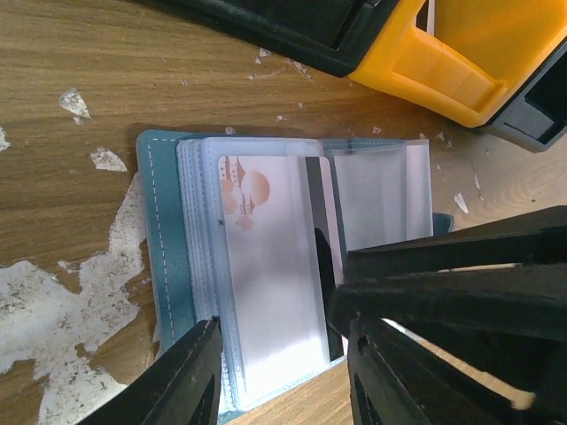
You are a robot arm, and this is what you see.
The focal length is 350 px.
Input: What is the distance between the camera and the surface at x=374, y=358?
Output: 8 centimeters.
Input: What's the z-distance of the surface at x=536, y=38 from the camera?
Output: 19 centimeters.
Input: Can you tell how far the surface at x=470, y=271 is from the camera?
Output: 9 centimeters.
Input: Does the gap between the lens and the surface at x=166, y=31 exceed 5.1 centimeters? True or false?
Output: True.
